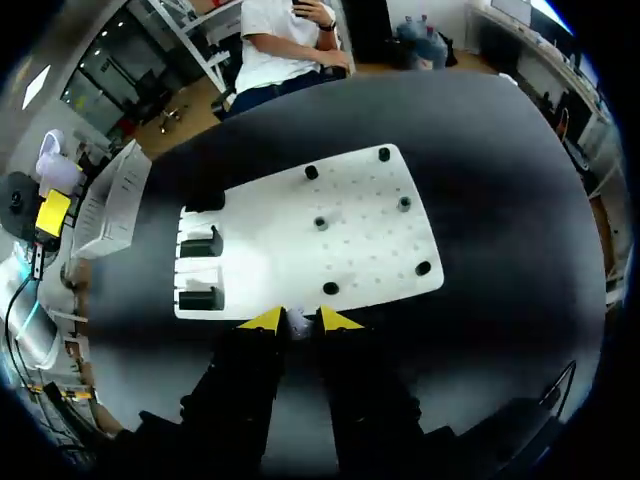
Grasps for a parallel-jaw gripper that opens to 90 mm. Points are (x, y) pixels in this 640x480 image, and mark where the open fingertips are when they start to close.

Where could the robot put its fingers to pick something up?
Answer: [[208, 233], [208, 267]]

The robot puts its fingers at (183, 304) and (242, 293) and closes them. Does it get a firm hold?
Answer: Yes

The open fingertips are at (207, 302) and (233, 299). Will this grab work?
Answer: No

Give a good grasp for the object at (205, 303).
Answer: [[208, 282], [210, 321]]

